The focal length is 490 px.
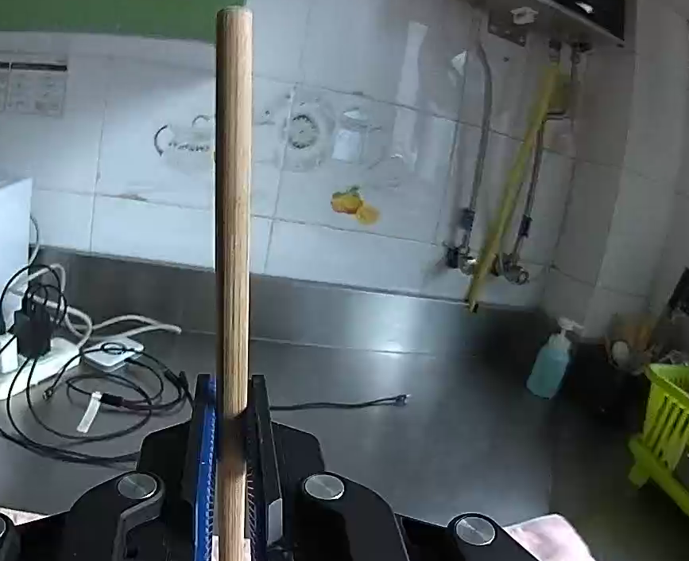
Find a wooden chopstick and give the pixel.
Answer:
(232, 228)

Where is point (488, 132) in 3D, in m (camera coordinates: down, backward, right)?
(-0.293, -0.943, 0.304)

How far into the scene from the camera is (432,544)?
0.255 feet

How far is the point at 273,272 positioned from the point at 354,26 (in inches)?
19.21

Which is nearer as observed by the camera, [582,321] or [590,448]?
[590,448]

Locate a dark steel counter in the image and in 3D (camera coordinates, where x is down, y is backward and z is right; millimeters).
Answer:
(387, 379), at (178, -886, 82)

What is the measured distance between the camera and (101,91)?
72.9cm

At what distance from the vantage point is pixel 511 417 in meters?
0.837

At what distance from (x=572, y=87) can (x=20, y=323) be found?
1.148m

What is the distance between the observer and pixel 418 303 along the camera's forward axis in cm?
100.8

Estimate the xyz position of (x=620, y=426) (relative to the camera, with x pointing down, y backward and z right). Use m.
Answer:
(0.281, -0.832, 0.561)

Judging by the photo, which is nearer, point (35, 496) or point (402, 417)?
point (35, 496)

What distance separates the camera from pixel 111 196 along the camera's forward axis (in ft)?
2.601

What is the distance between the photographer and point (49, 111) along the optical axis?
0.711 metres

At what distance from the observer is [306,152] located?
0.869m

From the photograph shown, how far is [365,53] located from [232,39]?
2.766 ft

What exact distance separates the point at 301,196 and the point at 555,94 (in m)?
0.606

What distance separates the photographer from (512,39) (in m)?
0.904

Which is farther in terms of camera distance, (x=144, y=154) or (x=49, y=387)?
(x=144, y=154)
